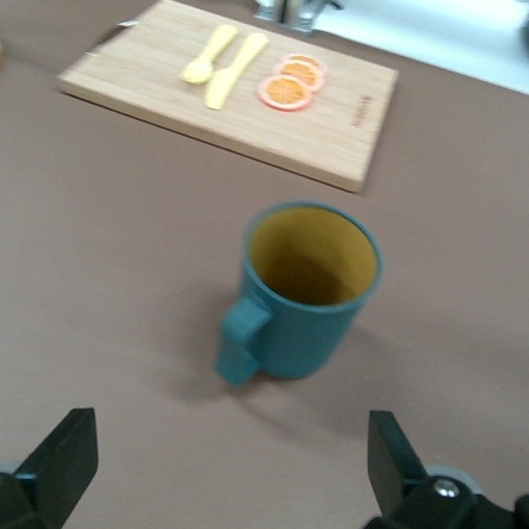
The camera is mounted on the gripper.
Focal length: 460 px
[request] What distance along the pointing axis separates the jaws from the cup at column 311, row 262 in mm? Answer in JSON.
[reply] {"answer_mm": 160}
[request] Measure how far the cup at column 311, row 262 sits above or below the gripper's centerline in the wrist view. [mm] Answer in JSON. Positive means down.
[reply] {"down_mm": -48}
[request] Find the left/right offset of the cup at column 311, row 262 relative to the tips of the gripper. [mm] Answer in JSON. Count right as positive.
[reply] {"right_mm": 45}
